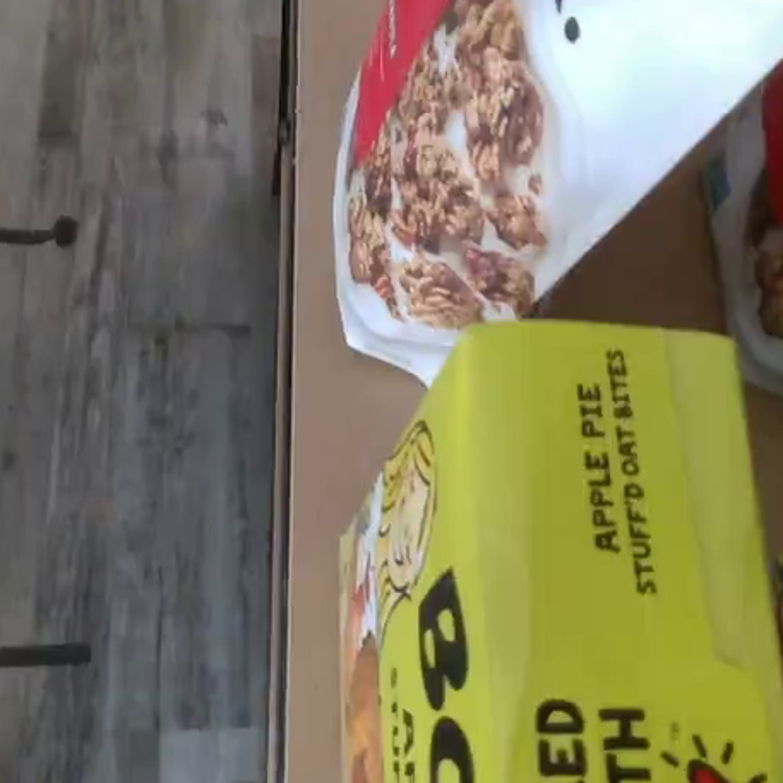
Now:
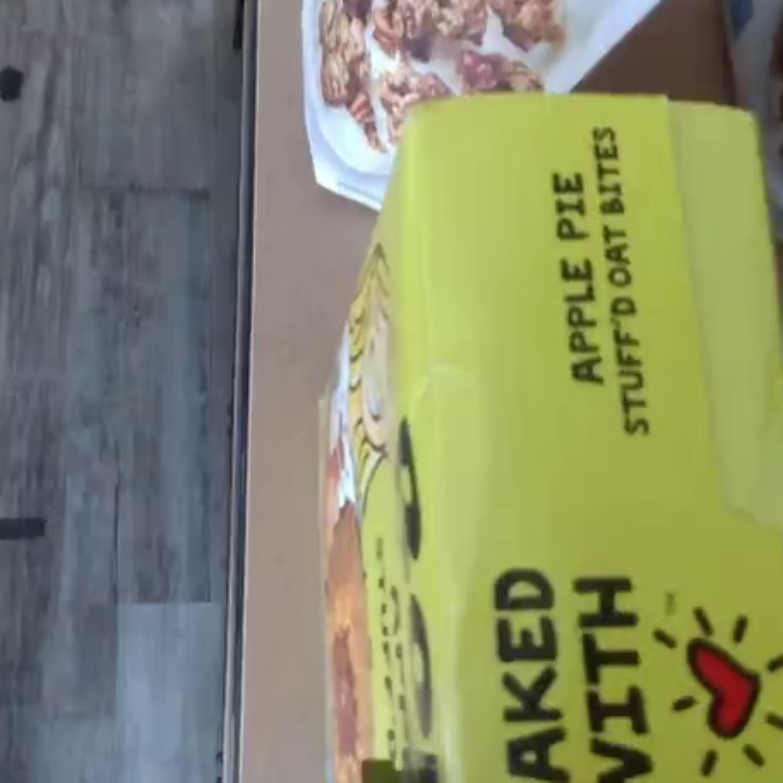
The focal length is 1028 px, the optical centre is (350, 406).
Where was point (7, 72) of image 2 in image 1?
[63, 222]
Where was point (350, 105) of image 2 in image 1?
[374, 283]
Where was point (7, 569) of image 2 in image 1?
[53, 696]
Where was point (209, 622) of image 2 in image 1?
[250, 749]
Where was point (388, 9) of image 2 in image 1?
[403, 211]
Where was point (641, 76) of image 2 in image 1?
[633, 244]
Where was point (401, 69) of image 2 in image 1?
[416, 258]
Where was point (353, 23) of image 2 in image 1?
[376, 218]
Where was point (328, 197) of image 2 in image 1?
[356, 357]
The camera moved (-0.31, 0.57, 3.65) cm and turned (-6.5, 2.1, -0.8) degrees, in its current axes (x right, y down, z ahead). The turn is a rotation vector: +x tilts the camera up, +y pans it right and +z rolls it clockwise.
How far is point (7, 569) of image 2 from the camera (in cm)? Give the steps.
In image 1: (53, 696)
Lens distortion: small
Without the rotation = (53, 696) rotated by (6.5, -2.1, 0.8) degrees = (16, 572)
Shift in x = 16 − 7 = 9 px, too small to triangulate
Depth by eye ≈ 94.8 cm
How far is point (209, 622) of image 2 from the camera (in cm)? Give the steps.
In image 1: (250, 749)
Lens distortion: small
Without the rotation = (250, 749) rotated by (6.5, -2.1, 0.8) degrees = (212, 623)
Shift in x = 212 − 209 = 3 px, too small to triangulate
Depth by eye ≈ 95.7 cm
